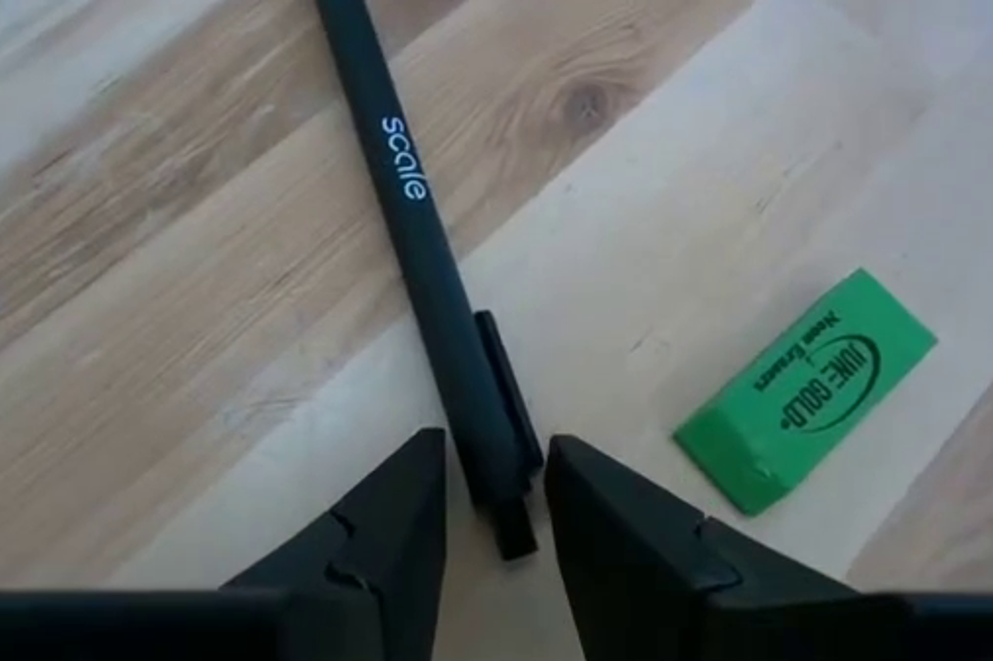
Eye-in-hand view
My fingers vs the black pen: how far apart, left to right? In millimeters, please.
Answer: 14 mm to the left
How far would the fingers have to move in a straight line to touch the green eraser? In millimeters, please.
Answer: Around 57 mm
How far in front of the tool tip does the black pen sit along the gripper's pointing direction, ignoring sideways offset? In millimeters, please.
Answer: Around 19 mm
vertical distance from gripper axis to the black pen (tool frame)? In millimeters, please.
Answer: 33 mm up
